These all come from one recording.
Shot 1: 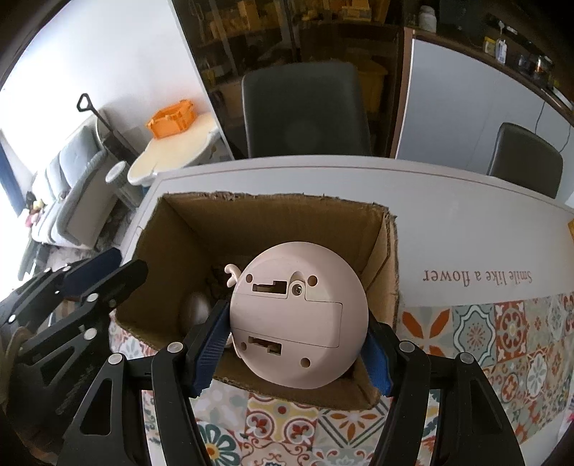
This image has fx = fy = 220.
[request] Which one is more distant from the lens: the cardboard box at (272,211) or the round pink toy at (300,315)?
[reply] the cardboard box
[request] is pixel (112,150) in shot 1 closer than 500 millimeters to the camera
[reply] no
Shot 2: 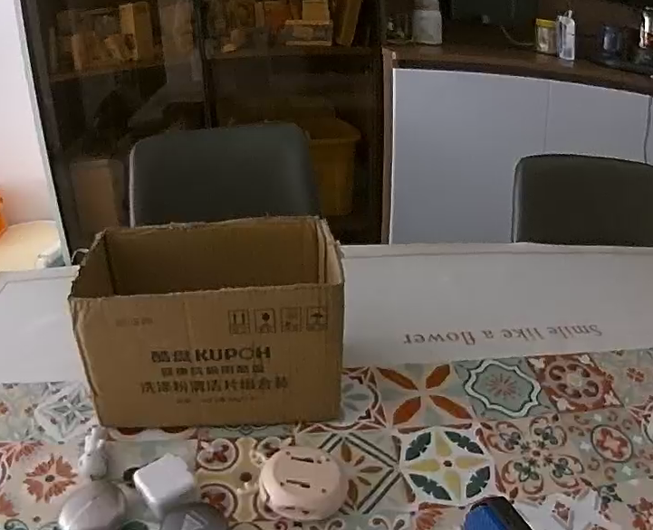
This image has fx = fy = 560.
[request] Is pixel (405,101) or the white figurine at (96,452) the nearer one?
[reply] the white figurine at (96,452)
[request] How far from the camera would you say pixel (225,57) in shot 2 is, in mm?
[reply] roughly 1242 millimeters
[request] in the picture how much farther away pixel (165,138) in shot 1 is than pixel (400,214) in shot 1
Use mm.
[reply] roughly 782 millimeters
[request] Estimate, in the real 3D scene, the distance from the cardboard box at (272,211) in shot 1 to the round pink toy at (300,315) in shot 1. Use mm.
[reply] roughly 126 millimeters
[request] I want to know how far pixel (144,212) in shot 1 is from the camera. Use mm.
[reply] roughly 438 millimeters
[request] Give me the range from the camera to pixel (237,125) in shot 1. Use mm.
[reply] roughly 974 millimeters
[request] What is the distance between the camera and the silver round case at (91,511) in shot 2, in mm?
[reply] roughly 375 millimeters
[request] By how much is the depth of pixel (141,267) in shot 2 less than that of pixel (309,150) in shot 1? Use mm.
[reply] 103 millimeters
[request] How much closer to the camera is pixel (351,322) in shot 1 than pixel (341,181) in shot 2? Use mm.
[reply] 1382 millimeters
